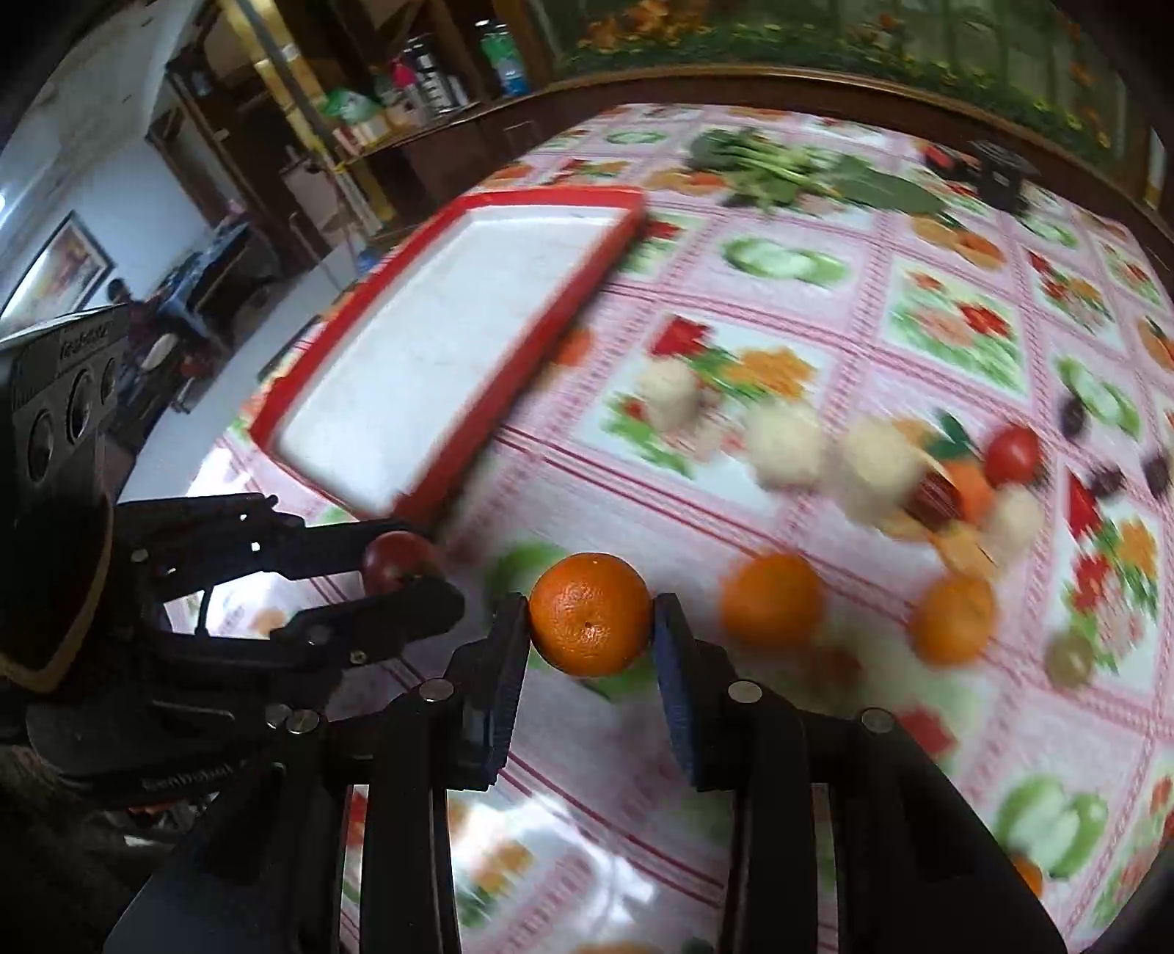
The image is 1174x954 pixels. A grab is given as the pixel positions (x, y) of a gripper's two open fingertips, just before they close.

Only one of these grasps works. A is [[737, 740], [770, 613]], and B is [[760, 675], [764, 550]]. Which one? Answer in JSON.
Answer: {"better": "B", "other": "finger_hits_object"}

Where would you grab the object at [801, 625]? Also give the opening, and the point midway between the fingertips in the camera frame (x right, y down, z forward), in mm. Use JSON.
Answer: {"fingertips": [[699, 577], [838, 643]], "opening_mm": 57, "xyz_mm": [65, 43, 145]}

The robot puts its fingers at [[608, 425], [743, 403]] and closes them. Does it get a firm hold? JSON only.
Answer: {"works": true}

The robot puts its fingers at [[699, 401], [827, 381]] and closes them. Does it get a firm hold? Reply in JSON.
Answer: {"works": false, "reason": "finger_hits_object"}

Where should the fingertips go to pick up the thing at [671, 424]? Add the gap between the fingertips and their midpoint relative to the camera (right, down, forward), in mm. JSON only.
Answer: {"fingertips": [[598, 415], [752, 403]], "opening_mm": 71, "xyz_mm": [41, -36, 198]}

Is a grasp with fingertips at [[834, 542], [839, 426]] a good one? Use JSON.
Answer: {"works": true}

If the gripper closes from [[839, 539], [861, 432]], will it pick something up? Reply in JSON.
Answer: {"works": true}

